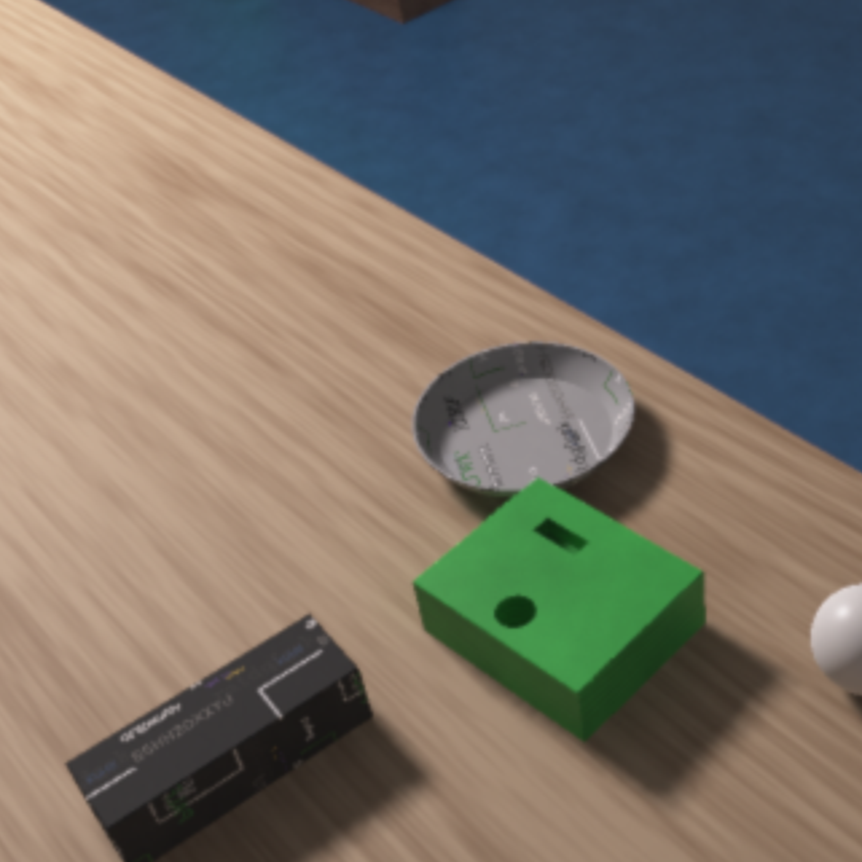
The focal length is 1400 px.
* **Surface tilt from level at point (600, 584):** 0 degrees
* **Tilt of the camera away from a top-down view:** 49 degrees
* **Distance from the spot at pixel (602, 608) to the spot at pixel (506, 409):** 0.169 m
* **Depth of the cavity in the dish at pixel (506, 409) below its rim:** 0.015 m
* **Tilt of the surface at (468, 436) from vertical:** 90 degrees
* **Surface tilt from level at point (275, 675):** 0 degrees
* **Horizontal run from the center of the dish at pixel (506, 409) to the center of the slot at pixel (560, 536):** 0.101 m
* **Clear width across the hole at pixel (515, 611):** 0.017 m
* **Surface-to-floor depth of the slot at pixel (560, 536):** 0.010 m
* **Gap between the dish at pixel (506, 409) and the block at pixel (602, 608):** 0.008 m
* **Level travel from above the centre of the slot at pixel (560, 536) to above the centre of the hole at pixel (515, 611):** 0.045 m
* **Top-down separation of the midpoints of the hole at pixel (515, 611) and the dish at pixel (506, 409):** 0.139 m
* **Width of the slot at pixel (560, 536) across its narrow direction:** 0.010 m
